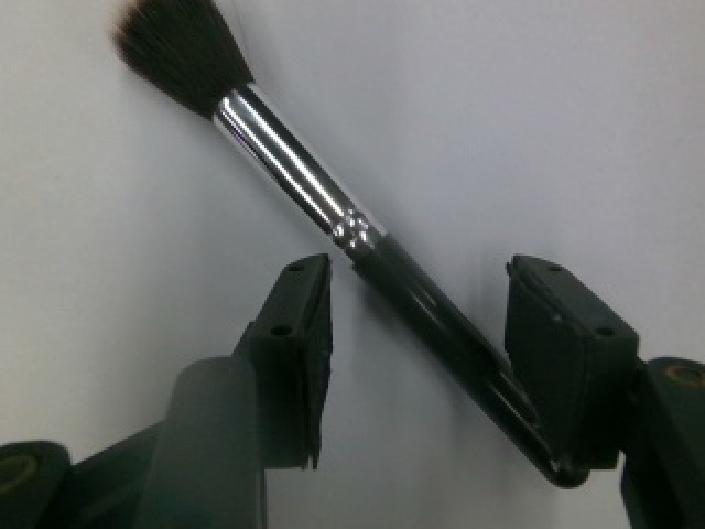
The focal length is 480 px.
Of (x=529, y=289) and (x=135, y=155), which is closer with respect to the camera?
(x=529, y=289)

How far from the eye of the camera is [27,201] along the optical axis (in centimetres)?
12.6

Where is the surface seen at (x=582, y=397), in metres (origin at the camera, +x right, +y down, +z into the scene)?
(0.034, 0.019, 0.068)

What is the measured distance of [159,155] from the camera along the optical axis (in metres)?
0.123

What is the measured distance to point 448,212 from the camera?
0.117m

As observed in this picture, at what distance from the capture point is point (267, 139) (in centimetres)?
11.0

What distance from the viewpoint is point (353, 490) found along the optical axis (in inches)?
4.88

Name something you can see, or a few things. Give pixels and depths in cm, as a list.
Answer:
- brush (296, 175): 11.0 cm

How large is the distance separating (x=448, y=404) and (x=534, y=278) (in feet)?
0.164

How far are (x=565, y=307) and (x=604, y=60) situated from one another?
0.073 m

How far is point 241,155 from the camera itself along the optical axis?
4.77 inches

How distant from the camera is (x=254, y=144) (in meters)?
0.111

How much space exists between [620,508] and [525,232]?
0.075 m

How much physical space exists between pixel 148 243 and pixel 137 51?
0.045 metres

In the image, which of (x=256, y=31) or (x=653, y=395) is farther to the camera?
(x=256, y=31)

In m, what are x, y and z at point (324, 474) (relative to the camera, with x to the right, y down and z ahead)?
(-0.007, 0.055, 0.124)

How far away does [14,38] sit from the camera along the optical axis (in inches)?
4.88
